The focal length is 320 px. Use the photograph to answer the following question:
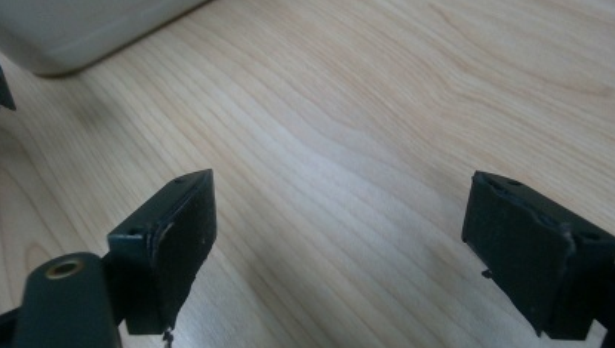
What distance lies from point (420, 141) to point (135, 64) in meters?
0.155

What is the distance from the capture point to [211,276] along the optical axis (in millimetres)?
114

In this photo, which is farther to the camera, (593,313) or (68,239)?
(68,239)

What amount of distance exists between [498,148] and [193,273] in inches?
4.92

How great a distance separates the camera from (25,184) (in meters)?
0.141

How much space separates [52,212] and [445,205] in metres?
0.158

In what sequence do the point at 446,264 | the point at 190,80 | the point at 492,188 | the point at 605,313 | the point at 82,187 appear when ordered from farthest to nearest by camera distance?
1. the point at 190,80
2. the point at 82,187
3. the point at 446,264
4. the point at 492,188
5. the point at 605,313

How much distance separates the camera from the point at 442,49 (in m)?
0.165

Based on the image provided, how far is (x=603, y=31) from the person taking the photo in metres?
0.163

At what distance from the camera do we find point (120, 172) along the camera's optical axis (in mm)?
140

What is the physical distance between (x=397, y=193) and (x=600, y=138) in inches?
3.50

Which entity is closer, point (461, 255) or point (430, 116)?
point (461, 255)

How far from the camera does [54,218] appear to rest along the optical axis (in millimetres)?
131

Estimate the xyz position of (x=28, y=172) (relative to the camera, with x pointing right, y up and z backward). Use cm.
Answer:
(-12.5, 0.1, -14.4)

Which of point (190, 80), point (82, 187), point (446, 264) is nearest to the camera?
point (446, 264)

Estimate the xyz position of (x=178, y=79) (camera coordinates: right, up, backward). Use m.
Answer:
(-0.067, 0.049, -0.168)

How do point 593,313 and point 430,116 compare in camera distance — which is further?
point 430,116

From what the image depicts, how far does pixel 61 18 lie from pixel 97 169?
7.6 centimetres

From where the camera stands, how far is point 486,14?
0.582 ft

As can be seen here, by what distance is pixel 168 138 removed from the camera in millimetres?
148

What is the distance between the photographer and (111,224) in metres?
0.127

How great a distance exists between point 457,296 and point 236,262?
7.6cm

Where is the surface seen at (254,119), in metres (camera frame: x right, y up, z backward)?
(-0.025, 0.025, -0.150)
